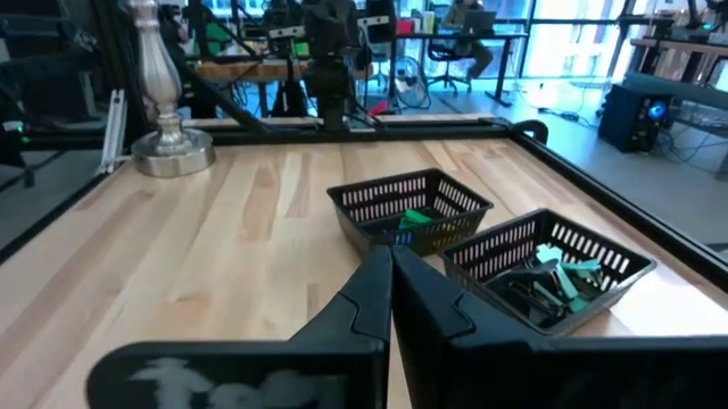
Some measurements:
Of the two, the spot at (662, 175) and the spot at (618, 195), the farther is the spot at (662, 175).
Of the two, the spot at (471, 142) and the spot at (685, 180), the farther is the spot at (685, 180).
Of the two, the spot at (513, 63) and the spot at (280, 280), the farther is the spot at (513, 63).
The vector from the spot at (280, 280) to the spot at (471, 142) has a length of 0.5m.
The distance from the camera to the spot at (681, 166) is 2.8m.
